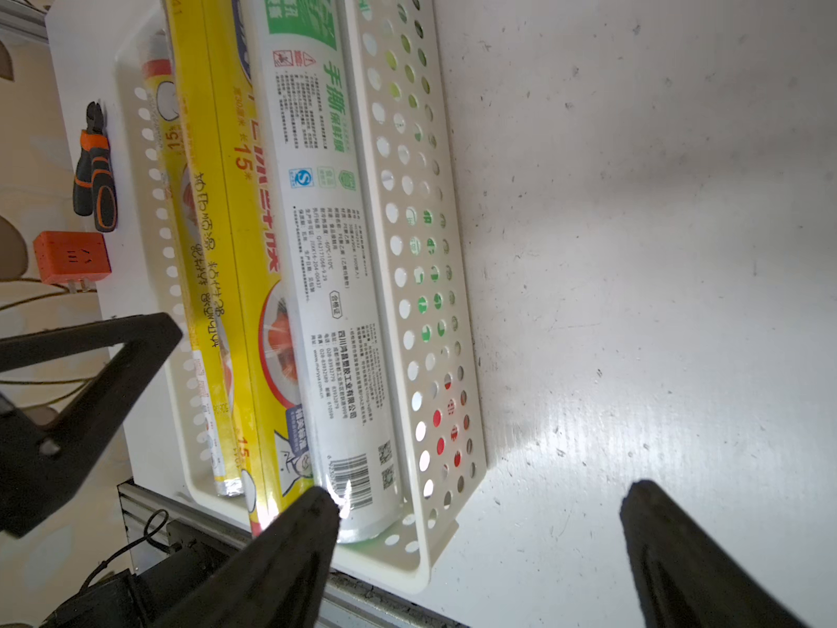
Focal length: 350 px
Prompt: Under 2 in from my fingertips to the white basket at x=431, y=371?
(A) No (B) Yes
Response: A

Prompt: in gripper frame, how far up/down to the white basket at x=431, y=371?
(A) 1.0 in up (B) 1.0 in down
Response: B

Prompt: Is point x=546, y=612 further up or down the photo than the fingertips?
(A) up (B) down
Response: B

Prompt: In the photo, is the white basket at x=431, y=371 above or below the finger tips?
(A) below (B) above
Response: B

